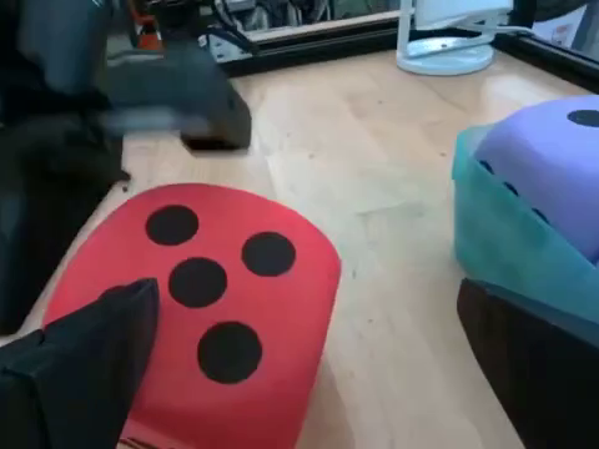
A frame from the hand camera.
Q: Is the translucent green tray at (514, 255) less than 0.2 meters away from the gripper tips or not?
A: Yes
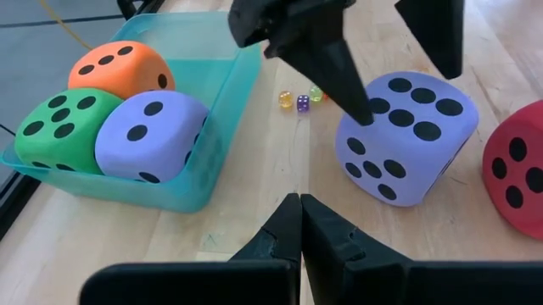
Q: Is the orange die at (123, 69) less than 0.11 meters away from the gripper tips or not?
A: No
